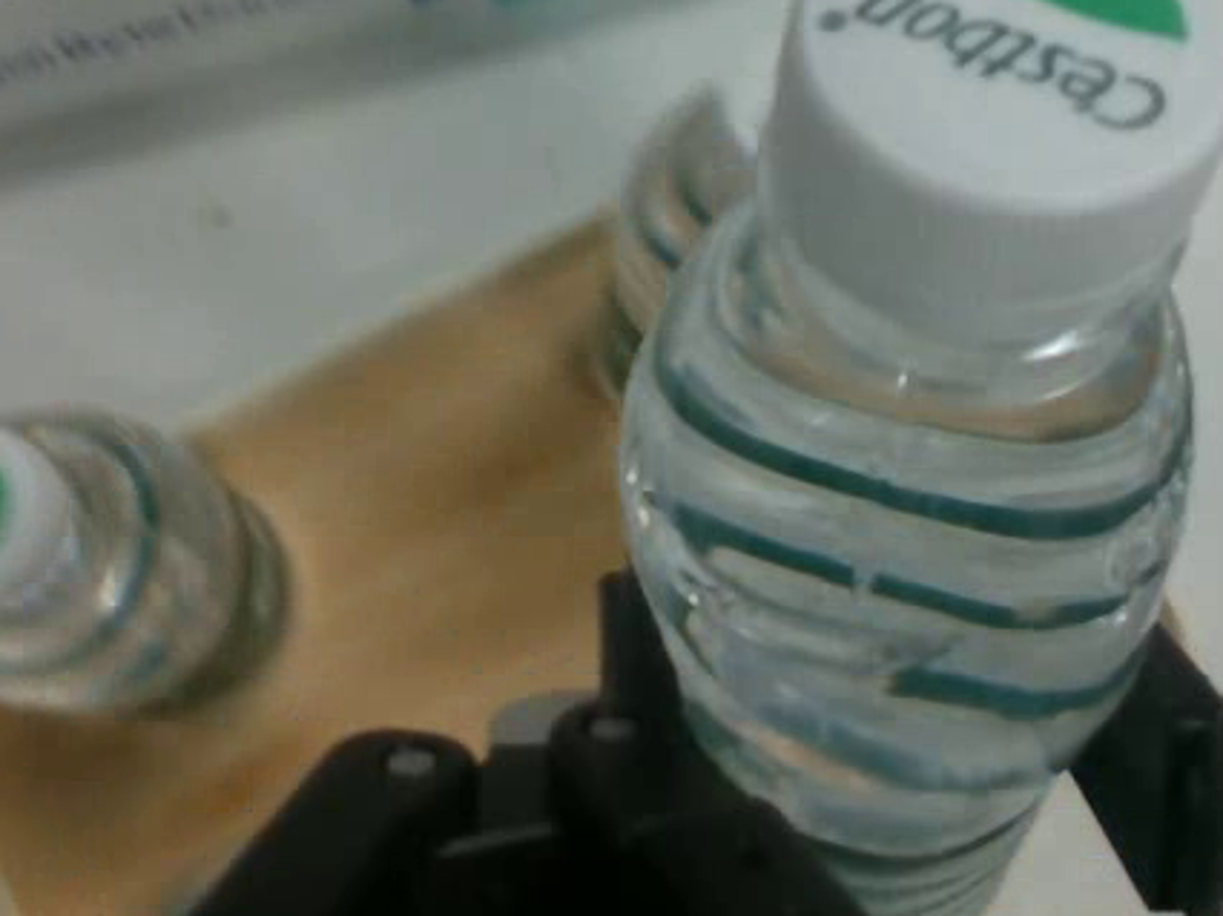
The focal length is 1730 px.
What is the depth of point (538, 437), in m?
0.47
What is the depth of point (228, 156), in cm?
48.9
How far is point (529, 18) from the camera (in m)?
0.50
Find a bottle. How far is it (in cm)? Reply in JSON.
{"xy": [61, 552], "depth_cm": 30.5}
